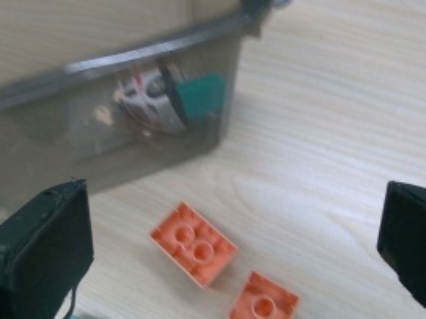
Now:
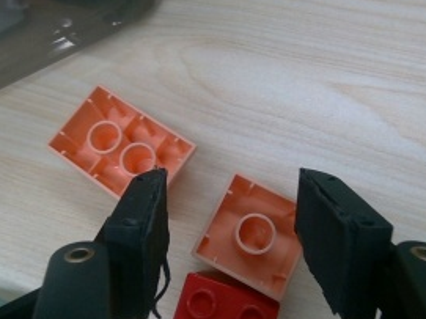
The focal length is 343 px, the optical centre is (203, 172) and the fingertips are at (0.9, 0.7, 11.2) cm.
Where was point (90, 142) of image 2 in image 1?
[174, 236]
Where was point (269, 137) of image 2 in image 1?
[283, 244]
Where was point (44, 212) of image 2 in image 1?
[133, 273]
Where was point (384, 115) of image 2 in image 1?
[359, 239]
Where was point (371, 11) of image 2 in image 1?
[359, 167]
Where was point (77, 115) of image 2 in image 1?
[167, 218]
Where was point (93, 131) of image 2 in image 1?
[177, 229]
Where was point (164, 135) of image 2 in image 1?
[220, 239]
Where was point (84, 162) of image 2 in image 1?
[168, 247]
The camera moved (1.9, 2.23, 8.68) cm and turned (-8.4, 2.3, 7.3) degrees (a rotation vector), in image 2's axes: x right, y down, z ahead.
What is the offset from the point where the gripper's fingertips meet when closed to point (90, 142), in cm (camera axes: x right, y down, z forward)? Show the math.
In image 1: (174, 236)
Lens distortion: small
With the camera's turn undone = (174, 236) rotated by (8.4, -2.3, -7.3) degrees = (166, 189)
Disparity in x = 166 − 90 = 76 px
Pixels from centre = 166 − 203 = -37 px
Depth = (focal length × move right − pixels from centre × move ahead) ÷ disparity = (343 × 1.9 − (-37) × 8.68) ÷ 76 = (651.7 − (-321.16)) ÷ 76 = 972.86 ÷ 76 = 12.8 cm
Right of the camera = (x − centre x) × depth ÷ focal length = (90 − 203) × 12.8 ÷ 343 = -4.2 cm
Down from the camera = (y − centre y) × depth ÷ focal length = (142 − 172) × 12.8 ÷ 343 = -1.1 cm
From the fingertips = (right, down, depth) − fingertips = (-4.2, -1.1, 12.8) − (0.9, 0.7, 11.2) = (-5.1, -1.8, 1.6) cm
Would the fingertips close on that exact spot? no
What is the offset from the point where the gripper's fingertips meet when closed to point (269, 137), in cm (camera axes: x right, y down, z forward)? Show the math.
In image 1: (283, 244)
Lens distortion: small
With the camera's turn undone = (283, 244) rotated by (8.4, -2.3, -7.3) degrees = (272, 183)
Disparity in y = 183 − 137 = 46 px
Pixels from centre = 183 − 172 = 11 px
Depth = (focal length × move down − pixels from centre × move ahead) ÷ disparity = (343 × 2.23 − 11 × 8.68) ÷ 46 = (764.89 − 95.48) ÷ 46 = 669.41 ÷ 46 = 14.6 cm
Right of the camera = (x − centre x) × depth ÷ focal length = (269 − 203) × 14.6 ÷ 343 = 2.8 cm
Down from the camera = (y − centre y) × depth ÷ focal length = (137 − 172) × 14.6 ÷ 343 = -1.5 cm
From the fingertips = (right, down, depth) − fingertips = (2.8, -1.5, 14.6) − (0.9, 0.7, 11.2) = (1.9, -2.2, 3.4) cm
Would the fingertips close on that exact spot? no
